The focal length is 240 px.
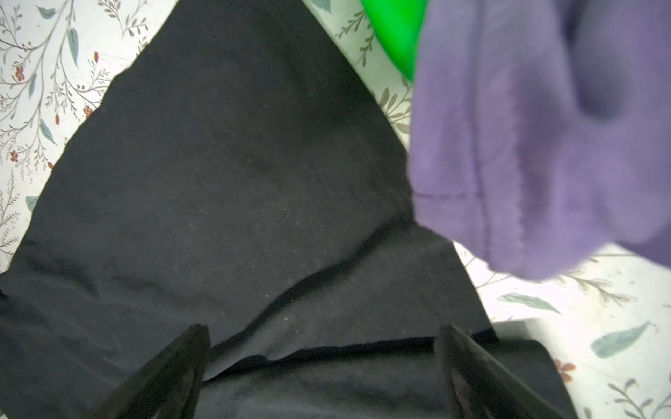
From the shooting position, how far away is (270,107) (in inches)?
7.06

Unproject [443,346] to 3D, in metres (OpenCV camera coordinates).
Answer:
(0.046, 0.052, 0.091)

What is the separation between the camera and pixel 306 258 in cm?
18.6

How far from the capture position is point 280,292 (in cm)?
19.7

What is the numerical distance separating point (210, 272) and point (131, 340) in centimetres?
13.9

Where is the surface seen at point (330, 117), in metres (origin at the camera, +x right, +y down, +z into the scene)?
(0.004, -0.058, 0.167)

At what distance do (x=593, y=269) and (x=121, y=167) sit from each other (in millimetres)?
373

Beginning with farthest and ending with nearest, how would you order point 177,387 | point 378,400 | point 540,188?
point 378,400 → point 177,387 → point 540,188

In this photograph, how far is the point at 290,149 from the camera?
179 mm

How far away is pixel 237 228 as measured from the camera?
20.1 centimetres

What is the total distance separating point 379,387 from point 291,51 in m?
0.237

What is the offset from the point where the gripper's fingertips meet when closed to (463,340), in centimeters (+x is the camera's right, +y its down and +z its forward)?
(4.8, -0.7, -1.5)

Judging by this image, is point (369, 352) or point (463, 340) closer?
point (463, 340)

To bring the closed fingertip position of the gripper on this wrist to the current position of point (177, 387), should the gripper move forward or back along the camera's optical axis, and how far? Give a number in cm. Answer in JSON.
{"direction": "back", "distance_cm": 1.8}

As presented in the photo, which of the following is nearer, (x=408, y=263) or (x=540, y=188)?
(x=540, y=188)

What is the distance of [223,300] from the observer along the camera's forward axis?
8.45 inches

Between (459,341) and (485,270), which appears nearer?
(459,341)

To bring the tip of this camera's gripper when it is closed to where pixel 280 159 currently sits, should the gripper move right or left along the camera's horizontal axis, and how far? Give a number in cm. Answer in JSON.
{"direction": "left", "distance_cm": 3.3}

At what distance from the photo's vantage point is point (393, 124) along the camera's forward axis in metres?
0.158

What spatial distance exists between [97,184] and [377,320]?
0.299m

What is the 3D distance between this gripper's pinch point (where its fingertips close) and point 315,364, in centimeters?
11.8

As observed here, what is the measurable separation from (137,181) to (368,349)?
0.824 ft

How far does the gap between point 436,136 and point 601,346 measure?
0.629 ft

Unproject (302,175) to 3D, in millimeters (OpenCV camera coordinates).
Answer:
(-17, -20, 179)

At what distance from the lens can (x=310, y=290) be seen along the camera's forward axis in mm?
188

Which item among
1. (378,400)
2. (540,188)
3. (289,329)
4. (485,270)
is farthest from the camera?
(289,329)

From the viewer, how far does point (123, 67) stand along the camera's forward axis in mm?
215
